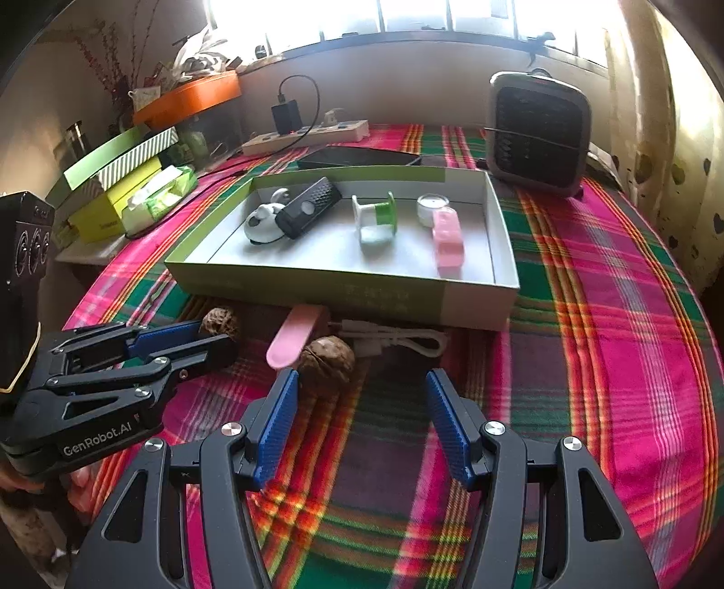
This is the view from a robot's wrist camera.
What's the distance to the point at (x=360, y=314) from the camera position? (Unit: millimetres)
Maybe 161 millimetres.
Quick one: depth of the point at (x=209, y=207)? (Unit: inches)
Around 12.8 inches.
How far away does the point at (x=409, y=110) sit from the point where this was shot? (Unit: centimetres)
47.8 centimetres, roughly.
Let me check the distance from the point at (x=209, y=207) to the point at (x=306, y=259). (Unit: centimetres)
That's roughly 22.4 centimetres.
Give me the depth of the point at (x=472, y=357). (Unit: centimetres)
Looks like 13.8 centimetres.
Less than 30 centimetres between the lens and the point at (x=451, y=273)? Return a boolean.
true
